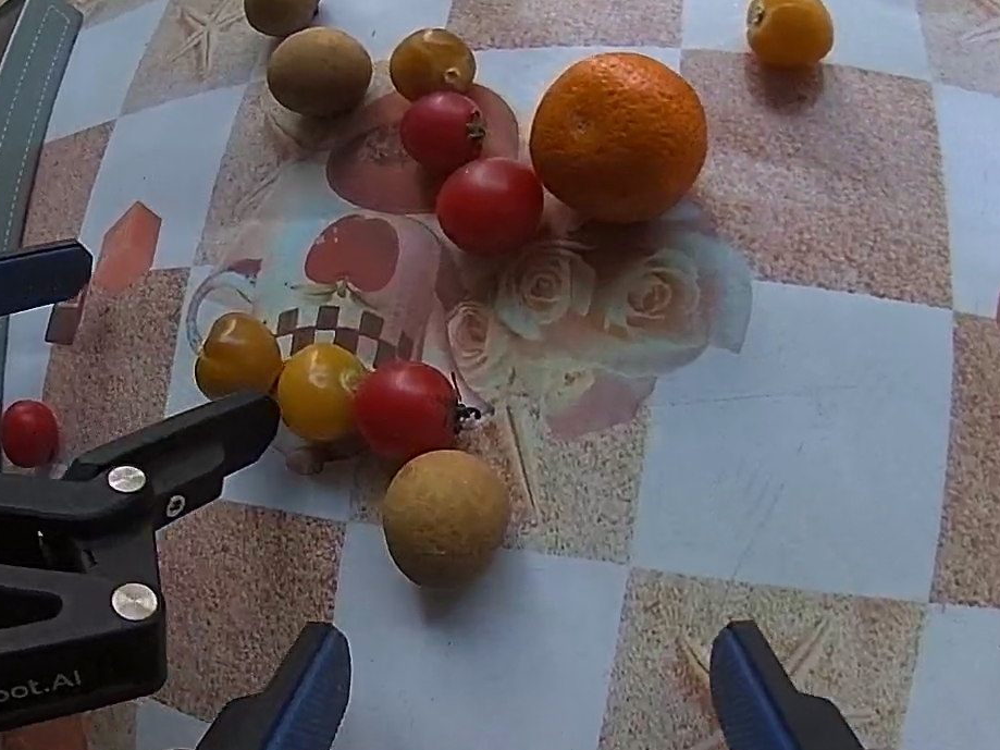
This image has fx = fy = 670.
Find the distance between the brown fruit and the camera. roughly 12.5 centimeters
Tell me if the brown fruit would slide into a 1.5 centimeters opening without touching the sides. True or false? false
